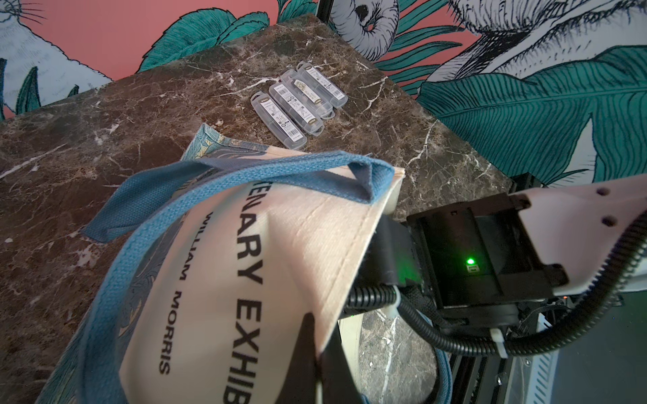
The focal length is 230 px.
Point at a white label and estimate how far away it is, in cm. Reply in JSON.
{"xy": [268, 104], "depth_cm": 44.2}
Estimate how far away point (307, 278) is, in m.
0.092
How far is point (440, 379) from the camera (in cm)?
32.4
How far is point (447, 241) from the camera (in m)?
0.155
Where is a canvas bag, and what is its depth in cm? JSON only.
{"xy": [311, 222], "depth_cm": 10.4}
